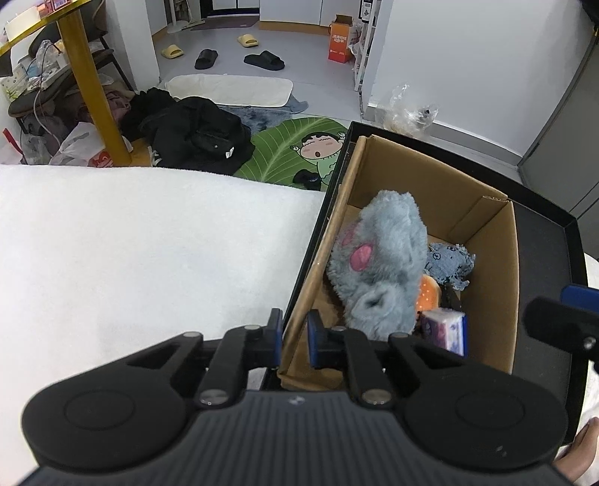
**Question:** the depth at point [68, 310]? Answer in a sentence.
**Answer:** The scene depth at point [68, 310] is 212 mm.

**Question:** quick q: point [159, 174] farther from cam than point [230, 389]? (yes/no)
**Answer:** Yes.

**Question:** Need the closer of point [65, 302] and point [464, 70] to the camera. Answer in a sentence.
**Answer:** Of the two, point [65, 302] and point [464, 70], the one nearest the camera is point [65, 302].

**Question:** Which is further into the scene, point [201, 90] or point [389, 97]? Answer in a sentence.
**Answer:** Between point [201, 90] and point [389, 97], the more distant from the lens is point [201, 90].

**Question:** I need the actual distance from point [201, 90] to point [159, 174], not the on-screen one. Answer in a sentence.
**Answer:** In the real scene, point [201, 90] and point [159, 174] are separated by 1100 mm, point to point.

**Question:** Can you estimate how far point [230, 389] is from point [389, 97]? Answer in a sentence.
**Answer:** The real-world distance between point [389, 97] and point [230, 389] is approximately 1098 mm.

